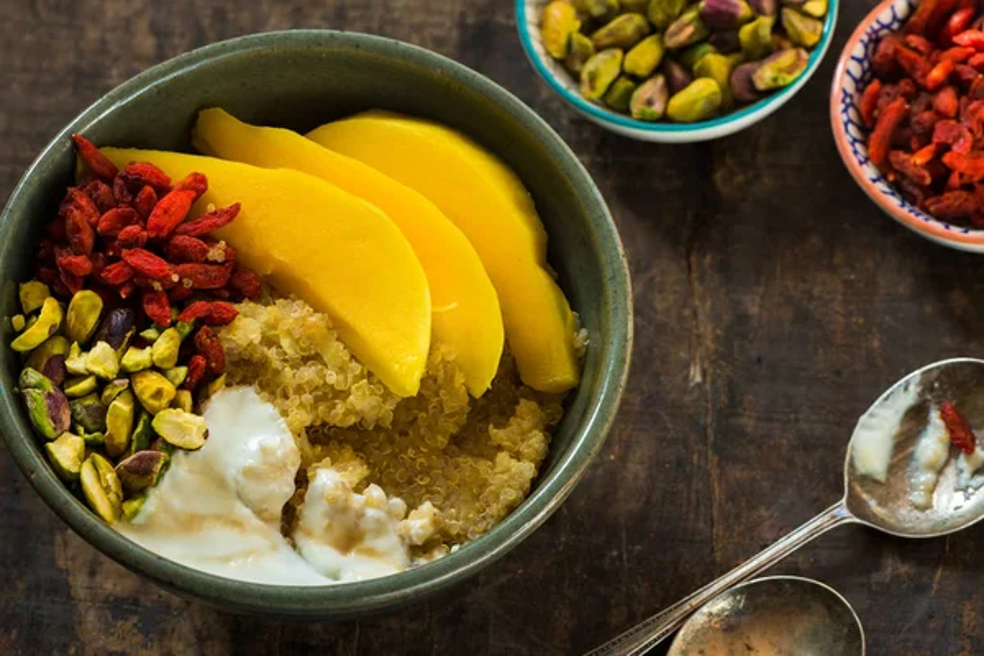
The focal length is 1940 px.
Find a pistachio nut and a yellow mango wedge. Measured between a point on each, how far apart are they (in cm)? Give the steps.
Pistachio nut: pixel (102, 487), depth ≈ 47.2 cm
Yellow mango wedge: pixel (322, 256), depth ≈ 49.4 cm
Difference across the image ≈ 7.7 cm
Depth difference = 49.4 − 47.2 = 2.2 cm
Distance = √(difference across the image² + depth difference²) = √(7.7² + 2.2²) = 8.0 cm
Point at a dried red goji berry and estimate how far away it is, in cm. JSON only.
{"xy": [209, 222], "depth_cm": 49.2}
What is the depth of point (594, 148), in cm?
59.1
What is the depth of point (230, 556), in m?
0.477
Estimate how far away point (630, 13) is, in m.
0.590
